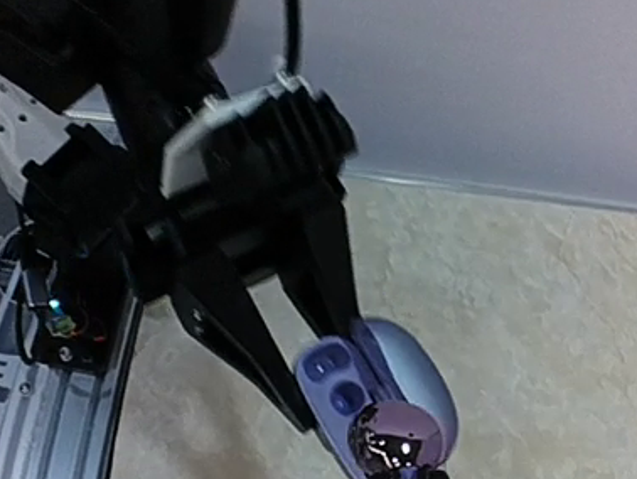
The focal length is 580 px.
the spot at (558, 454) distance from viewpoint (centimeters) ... 44.1
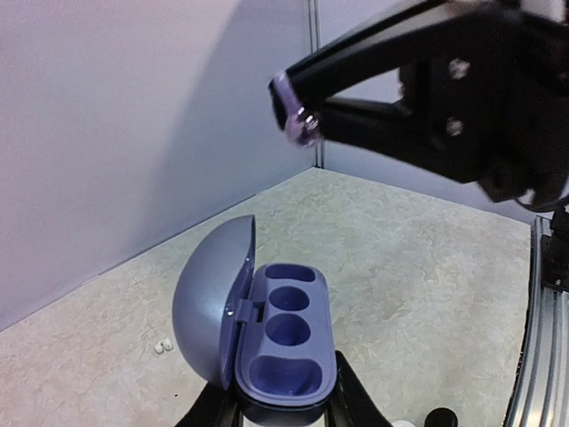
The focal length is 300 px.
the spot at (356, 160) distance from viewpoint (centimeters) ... 95.6
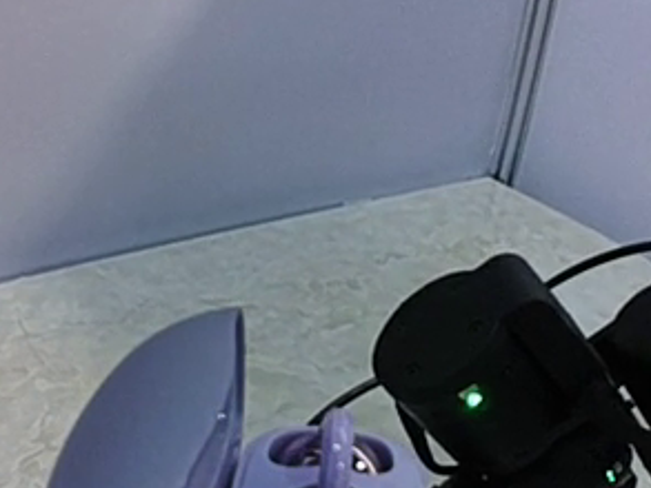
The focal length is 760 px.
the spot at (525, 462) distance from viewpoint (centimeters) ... 27.0
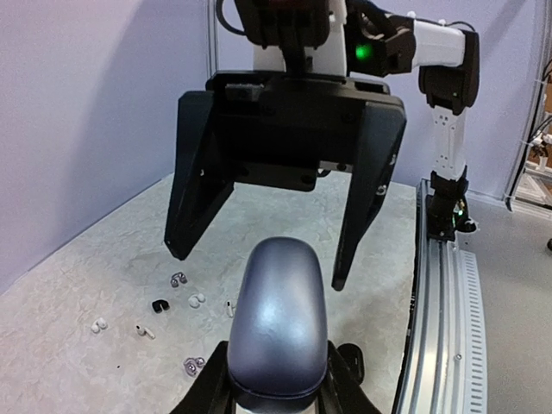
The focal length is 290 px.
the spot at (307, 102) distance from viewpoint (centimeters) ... 13.4
